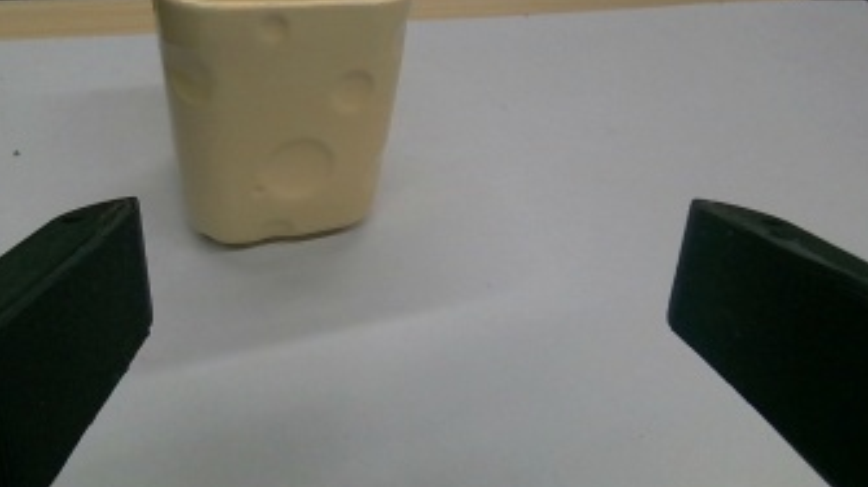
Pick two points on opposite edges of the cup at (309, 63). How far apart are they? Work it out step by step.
Physical span: about 7.8 cm
Edges: (166, 83), (402, 51)
Span in the image = sqrt((402 - 166)^2 + (83 - 51)^2) = 238 px
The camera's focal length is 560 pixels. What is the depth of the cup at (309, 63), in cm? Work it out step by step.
Distance from the camera = focal length * physical span / span in the image = 560 * 7.8 / 238 = 18.4 cm
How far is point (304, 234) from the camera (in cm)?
25.1
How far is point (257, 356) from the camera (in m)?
0.21
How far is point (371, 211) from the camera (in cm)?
26.7
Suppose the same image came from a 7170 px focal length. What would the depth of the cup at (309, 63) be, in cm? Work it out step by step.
Distance from the camera = focal length * physical span / span in the image = 7170 * 7.8 / 238 = 235.0 cm
